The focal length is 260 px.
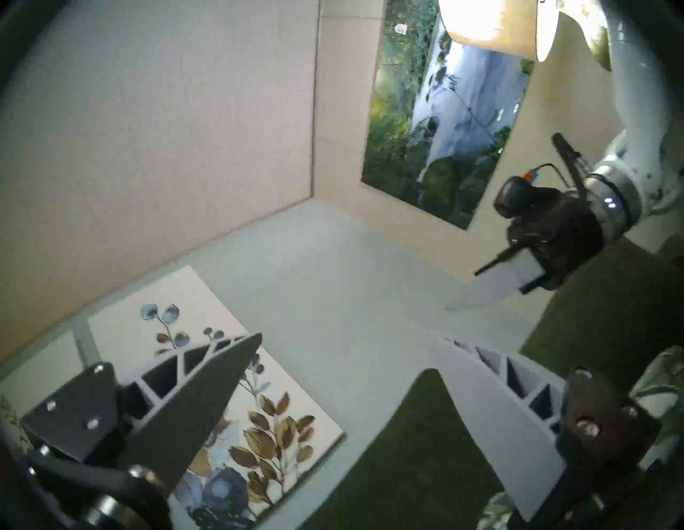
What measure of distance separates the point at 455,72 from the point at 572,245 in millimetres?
1351

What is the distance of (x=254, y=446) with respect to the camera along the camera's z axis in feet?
2.84

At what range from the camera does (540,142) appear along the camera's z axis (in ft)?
3.42

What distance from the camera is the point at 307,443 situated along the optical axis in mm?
898

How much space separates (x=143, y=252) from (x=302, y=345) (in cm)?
106.6

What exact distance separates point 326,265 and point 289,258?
0.24 metres

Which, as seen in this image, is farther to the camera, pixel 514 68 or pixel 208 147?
pixel 208 147

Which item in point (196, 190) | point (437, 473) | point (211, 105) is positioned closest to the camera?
point (437, 473)

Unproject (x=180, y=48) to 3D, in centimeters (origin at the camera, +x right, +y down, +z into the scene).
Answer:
(-76.8, -104.1, 99.7)

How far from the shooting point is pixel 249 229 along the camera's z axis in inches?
71.98

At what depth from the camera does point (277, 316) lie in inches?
51.85

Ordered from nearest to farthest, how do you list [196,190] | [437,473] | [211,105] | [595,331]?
[595,331] < [437,473] < [211,105] < [196,190]

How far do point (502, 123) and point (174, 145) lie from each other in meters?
1.65

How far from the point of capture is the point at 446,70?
114.7cm

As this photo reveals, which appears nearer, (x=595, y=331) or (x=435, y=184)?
(x=595, y=331)

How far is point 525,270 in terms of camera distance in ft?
0.66

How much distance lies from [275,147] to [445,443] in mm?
1862

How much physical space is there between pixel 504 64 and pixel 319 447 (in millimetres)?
1776

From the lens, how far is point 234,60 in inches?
48.57

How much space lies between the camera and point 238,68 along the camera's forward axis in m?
1.28

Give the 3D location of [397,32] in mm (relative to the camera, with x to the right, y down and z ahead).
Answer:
(297, -1240, 1184)

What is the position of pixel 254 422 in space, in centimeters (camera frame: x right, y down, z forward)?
(-32.9, 59.2, 92.6)
